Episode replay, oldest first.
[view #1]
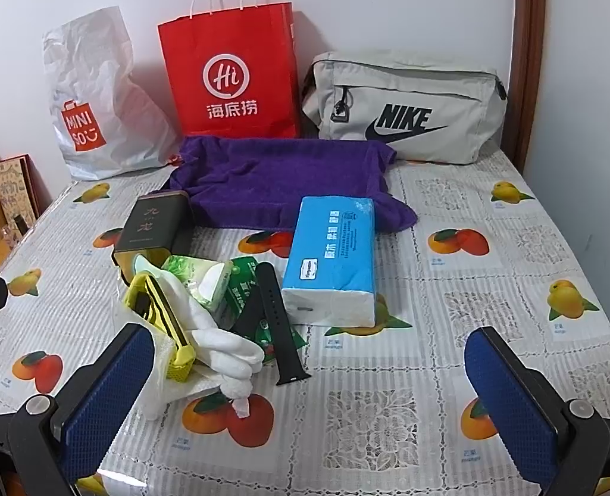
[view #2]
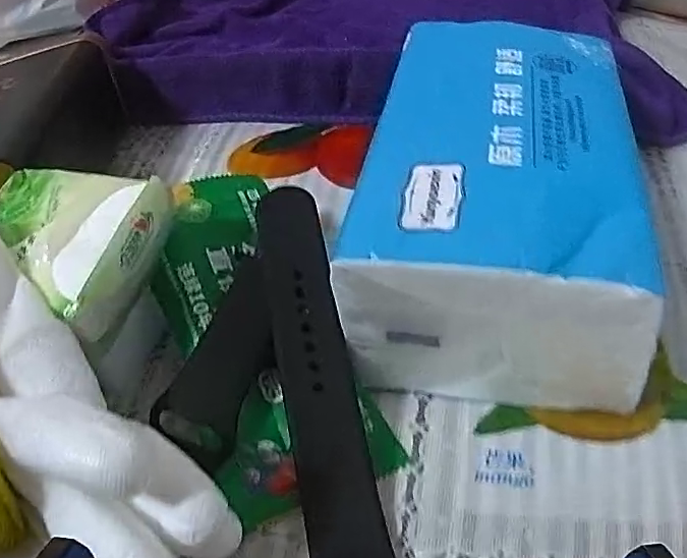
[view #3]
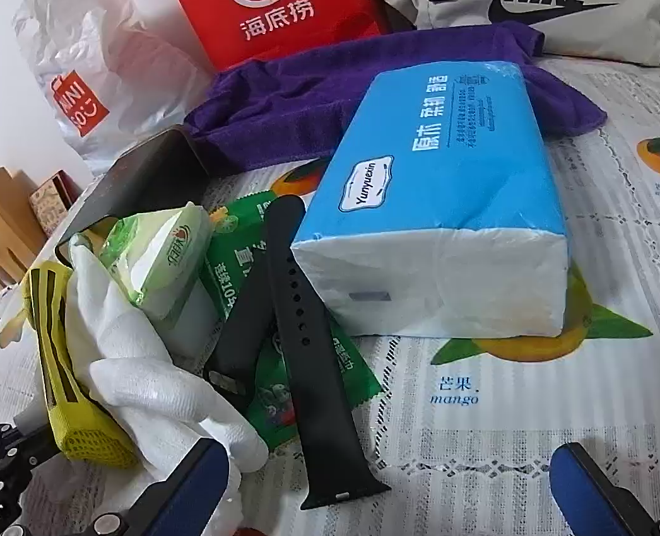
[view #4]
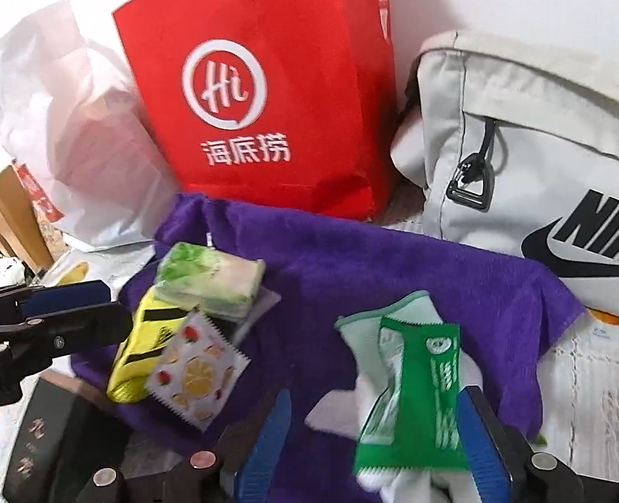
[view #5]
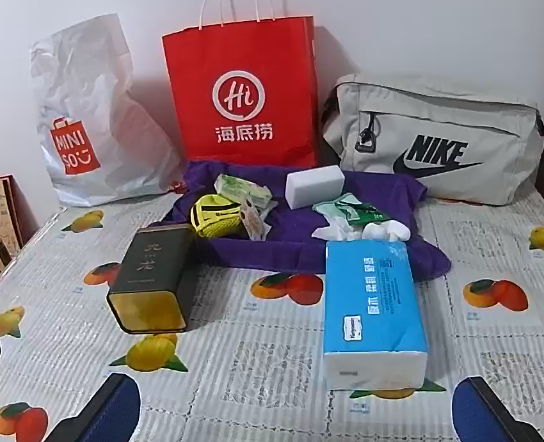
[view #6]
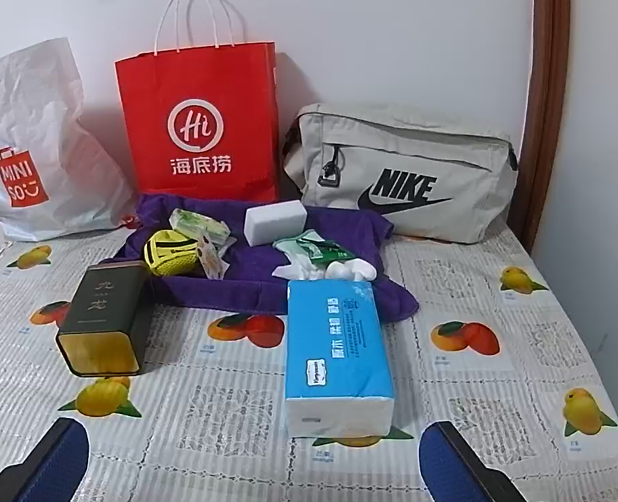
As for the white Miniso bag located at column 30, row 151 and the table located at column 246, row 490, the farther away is the white Miniso bag.
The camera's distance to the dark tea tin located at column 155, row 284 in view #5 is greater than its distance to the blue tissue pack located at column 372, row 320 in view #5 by 6.4 cm.
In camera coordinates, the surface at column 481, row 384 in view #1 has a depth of 9.5 cm.
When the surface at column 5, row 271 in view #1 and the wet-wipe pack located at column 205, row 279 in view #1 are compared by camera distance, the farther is the surface at column 5, row 271 in view #1.
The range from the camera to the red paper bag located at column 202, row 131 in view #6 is 60.3 cm.
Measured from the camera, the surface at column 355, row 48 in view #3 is 39.9 cm away.
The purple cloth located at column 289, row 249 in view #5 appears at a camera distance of 46.2 cm.
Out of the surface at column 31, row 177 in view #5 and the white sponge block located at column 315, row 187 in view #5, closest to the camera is the white sponge block located at column 315, row 187 in view #5.
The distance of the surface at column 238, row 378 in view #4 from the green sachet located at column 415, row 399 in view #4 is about 13.5 cm.
